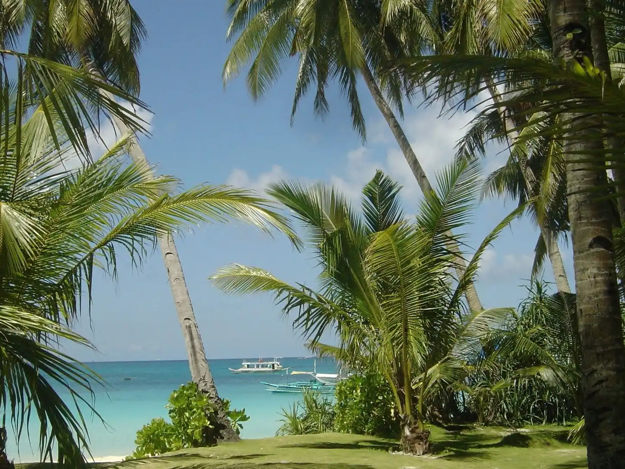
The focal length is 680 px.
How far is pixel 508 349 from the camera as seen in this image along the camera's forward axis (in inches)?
456

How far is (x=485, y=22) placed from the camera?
1263 centimetres

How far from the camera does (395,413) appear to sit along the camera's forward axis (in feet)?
32.8

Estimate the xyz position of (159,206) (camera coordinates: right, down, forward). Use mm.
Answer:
(-1550, -284, 6921)

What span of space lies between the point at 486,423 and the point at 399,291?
4.60 m

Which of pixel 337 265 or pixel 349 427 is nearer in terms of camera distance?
pixel 337 265

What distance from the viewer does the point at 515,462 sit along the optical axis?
310 inches

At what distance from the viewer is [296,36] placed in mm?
18214

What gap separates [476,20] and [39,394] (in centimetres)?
991

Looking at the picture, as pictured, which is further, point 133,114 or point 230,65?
point 230,65

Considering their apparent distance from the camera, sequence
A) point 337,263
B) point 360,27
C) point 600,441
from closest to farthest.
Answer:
point 600,441
point 337,263
point 360,27

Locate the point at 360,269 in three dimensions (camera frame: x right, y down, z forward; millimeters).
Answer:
(635, 469, 9078)

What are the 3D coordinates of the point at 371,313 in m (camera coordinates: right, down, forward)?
(0.79, 1.05, 9.11)

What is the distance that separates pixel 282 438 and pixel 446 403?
10.5 feet

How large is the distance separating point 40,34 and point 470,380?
37.8 feet

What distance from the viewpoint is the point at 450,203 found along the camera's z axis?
370 inches

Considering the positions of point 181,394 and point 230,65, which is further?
point 230,65

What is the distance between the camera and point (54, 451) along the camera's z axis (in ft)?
30.0

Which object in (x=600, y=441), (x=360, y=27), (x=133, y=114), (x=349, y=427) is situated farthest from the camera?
(x=360, y=27)

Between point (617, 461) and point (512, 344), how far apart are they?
7475 millimetres

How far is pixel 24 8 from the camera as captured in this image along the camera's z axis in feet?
46.2

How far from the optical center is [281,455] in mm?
8517

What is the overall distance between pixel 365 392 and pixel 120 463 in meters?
4.36
